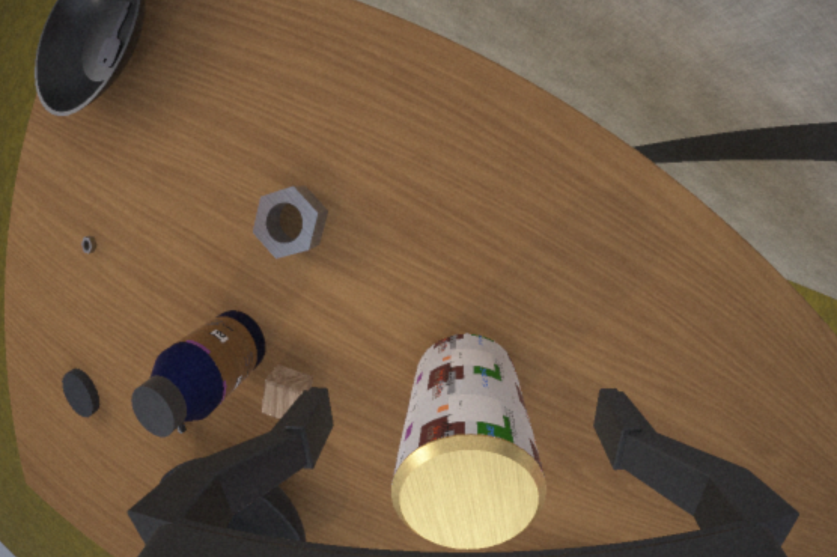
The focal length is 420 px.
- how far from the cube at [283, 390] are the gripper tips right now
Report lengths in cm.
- About 17.3 cm.
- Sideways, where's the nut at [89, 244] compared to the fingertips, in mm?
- That's 297 mm to the left.
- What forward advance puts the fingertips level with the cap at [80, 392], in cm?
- Roughly 12.7 cm.
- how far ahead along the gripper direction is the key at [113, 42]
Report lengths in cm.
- Looks like 13.7 cm.
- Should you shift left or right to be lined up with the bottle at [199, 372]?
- Left, no doubt.
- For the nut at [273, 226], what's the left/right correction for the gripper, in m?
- About 0.117 m to the left.
